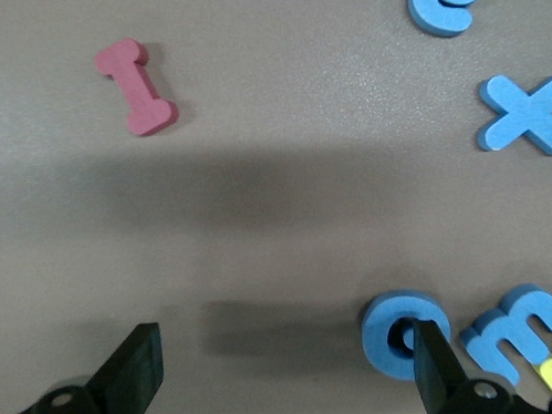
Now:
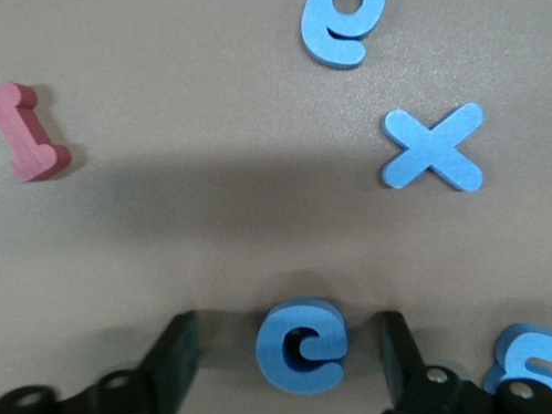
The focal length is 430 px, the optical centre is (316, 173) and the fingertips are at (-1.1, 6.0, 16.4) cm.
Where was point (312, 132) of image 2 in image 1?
[413, 96]
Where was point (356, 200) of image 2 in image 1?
[455, 164]
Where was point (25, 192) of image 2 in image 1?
[139, 144]
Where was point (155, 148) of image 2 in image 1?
[260, 107]
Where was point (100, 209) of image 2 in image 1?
[207, 169]
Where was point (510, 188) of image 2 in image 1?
out of view
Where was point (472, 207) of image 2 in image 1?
out of view
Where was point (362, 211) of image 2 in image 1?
[459, 173]
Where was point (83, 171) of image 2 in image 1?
[192, 126]
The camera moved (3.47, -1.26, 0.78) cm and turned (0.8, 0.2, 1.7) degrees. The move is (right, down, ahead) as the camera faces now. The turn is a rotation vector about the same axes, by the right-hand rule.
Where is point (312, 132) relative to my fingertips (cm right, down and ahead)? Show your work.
In image 1: (413, 96)
Lens distortion: small
Corrected for the turn = (413, 96) rotated by (-0.8, -0.2, -1.7) degrees = (409, 99)
Disparity in x = 409 − 312 = 97 px
Pixels from centre = 409 − 316 = 93 px
Depth = (focal length × move right − pixels from centre × move ahead) / disparity = (430 × 3.47 − 93 × 0.78) / 97 = (1492.1 − 72.54) / 97 = 1419.56 / 97 = 14.6 cm
Right of the camera = (x − centre x) × depth / focal length = (312 − 316) × 14.6 / 430 = -0.1 cm
Down from the camera = (y − centre y) × depth / focal length = (132 − 173) × 14.6 / 430 = -1.4 cm
Offset = (right, down, depth) − fingertips = (-0.1, -1.4, 14.6) − (-1.1, 6.0, 16.4) = (1.0, -7.4, -1.8) cm
If I closed now, would that point be between the fingertips? no
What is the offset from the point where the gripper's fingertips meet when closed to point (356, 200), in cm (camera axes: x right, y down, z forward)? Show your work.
In image 1: (455, 164)
Lens distortion: small
Corrected for the turn = (455, 164) rotated by (-0.8, -0.2, -1.7) degrees = (453, 166)
Disparity in x = 453 − 356 = 97 px
Pixels from centre = 453 − 316 = 137 px
Depth = (focal length × move right − pixels from centre × move ahead) / disparity = (430 × 3.47 − 137 × 0.78) / 97 = (1492.1 − 106.86) / 97 = 1385.24 / 97 = 14.3 cm
Right of the camera = (x − centre x) × depth / focal length = (356 − 316) × 14.3 / 430 = 1.3 cm
Down from the camera = (y − centre y) × depth / focal length = (200 − 173) × 14.3 / 430 = 0.9 cm
Offset = (right, down, depth) − fingertips = (1.3, 0.9, 14.3) − (-1.1, 6.0, 16.4) = (2.4, -5.1, -2.1) cm
If I closed now, would that point be between the fingertips? no
